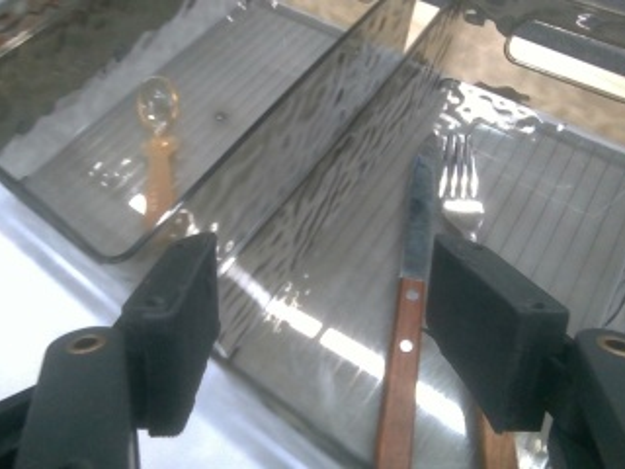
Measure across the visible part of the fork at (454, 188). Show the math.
Physical span ≈ 2.3 cm
Endpoints: (441, 190), (478, 185)
Apparent span = √((478 − 441)² + (190 − 185)²) = 37 px
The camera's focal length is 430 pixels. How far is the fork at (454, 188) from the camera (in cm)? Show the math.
Distance = focal length × physical span / apparent span = 430 × 2.3 / 37 = 26.7 cm
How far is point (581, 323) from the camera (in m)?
0.217
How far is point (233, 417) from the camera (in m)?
0.208
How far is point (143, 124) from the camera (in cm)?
29.7
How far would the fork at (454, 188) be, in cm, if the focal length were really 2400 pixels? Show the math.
Distance = focal length × physical span / apparent span = 2400 × 2.3 / 37 = 149.2 cm
